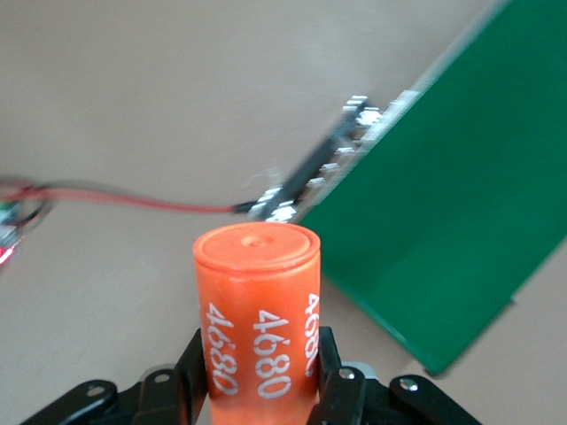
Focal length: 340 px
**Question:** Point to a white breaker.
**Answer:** not found

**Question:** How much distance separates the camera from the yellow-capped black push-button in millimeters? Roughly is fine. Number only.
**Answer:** not visible

**Question:** Tell me the distance from the camera to the orange cylinder. Give it in millimeters. Roughly is fine. Number only.
**Answer:** 108

